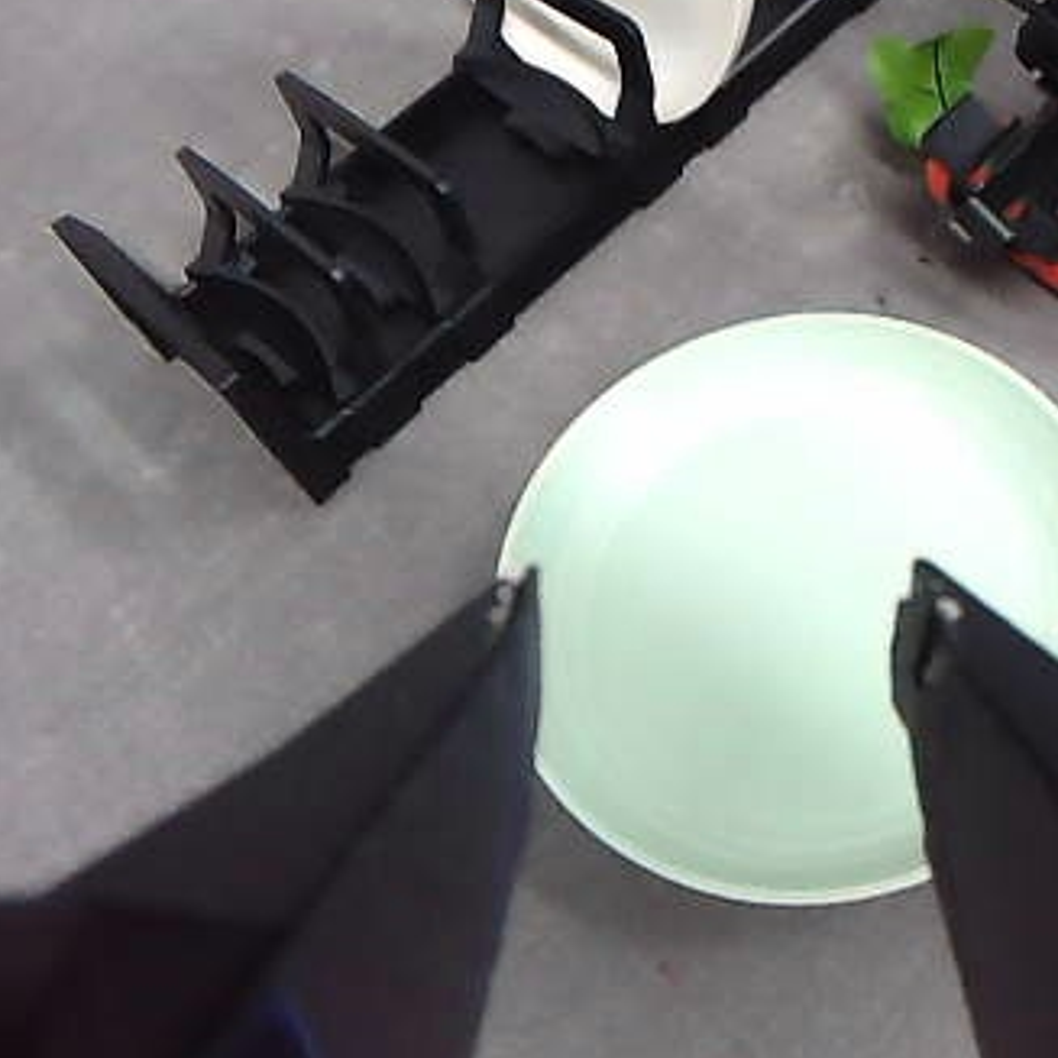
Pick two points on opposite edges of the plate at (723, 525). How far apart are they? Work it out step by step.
Actual size ≈ 20.0 cm
Opposite edges: (582, 821), (1019, 376)
Apparent size = √((1019 - 582)² + (821 - 376)²) = 624 px
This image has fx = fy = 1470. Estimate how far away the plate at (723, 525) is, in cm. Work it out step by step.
Distance from the camera = focal length · actual size / apparent size = 1470 · 20.0 / 624 = 47.1 cm
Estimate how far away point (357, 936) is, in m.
0.084
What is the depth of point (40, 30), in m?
0.744
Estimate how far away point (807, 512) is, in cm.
50.4
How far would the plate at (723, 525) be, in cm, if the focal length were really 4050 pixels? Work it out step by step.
Distance from the camera = focal length · actual size / apparent size = 4050 · 20.0 / 624 = 129.8 cm
